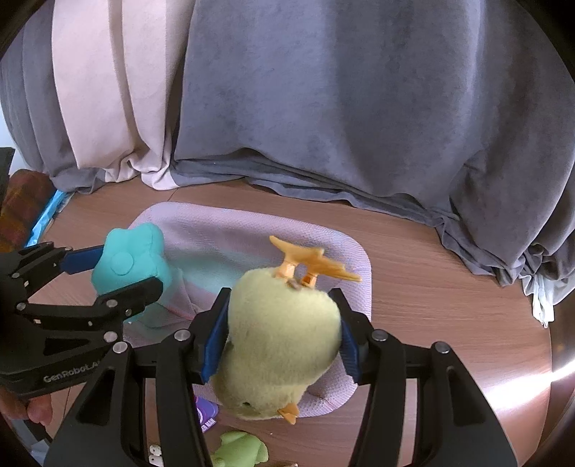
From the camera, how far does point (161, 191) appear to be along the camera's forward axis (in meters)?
0.384

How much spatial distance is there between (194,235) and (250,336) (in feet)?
0.482

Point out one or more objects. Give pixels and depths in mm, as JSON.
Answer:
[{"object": "fuzzy yellow-green chick plush", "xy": [280, 345], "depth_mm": 78}]

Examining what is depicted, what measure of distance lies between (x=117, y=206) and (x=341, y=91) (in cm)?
44.1

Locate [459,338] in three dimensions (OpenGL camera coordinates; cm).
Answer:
(24.5, -14.7, -20.7)

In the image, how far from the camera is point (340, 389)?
0.351 feet

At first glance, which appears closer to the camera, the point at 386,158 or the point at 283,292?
the point at 283,292

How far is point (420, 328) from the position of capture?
0.743 feet

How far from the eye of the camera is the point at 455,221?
305 millimetres

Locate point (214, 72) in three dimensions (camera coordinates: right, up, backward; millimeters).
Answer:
(-90, 212, -224)

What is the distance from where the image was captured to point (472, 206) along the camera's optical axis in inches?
10.27

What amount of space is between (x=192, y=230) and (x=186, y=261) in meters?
0.047

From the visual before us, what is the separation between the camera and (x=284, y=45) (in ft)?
0.636

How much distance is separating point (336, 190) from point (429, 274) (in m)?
0.209

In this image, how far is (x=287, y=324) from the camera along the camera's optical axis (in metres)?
0.080

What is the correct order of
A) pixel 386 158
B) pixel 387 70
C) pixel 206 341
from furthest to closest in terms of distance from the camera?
1. pixel 386 158
2. pixel 387 70
3. pixel 206 341

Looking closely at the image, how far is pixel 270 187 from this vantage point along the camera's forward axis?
382 millimetres

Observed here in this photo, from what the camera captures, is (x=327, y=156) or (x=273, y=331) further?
(x=327, y=156)
